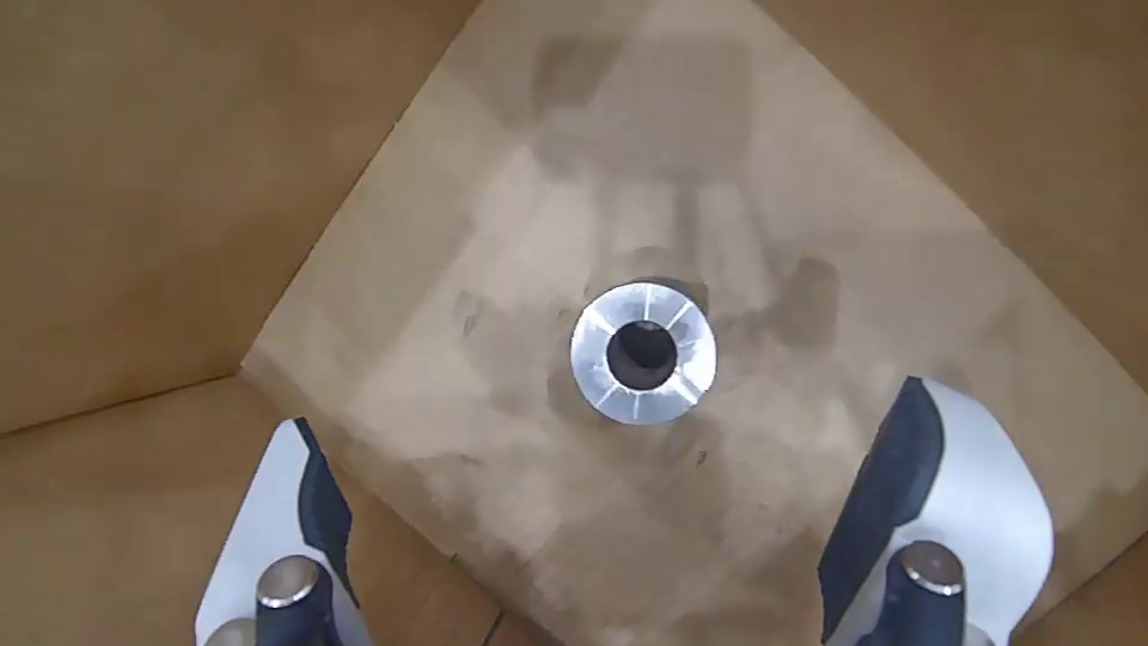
The estimated width of the short metal cylinder seen at (643, 346) is 1.6in.
The distance between the lens and the short metal cylinder seen at (643, 346) is 6.5in.
